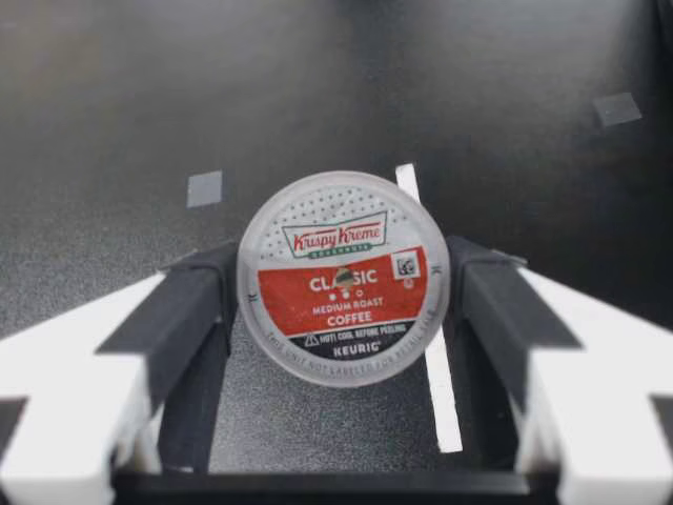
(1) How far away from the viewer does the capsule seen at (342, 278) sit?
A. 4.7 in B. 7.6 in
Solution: A
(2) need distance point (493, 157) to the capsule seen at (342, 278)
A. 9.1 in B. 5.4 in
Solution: A
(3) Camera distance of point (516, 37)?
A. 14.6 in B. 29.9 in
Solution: A
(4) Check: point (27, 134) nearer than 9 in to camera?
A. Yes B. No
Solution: B
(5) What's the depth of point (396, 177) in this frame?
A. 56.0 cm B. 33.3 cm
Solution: B
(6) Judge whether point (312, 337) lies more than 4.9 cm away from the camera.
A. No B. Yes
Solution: B
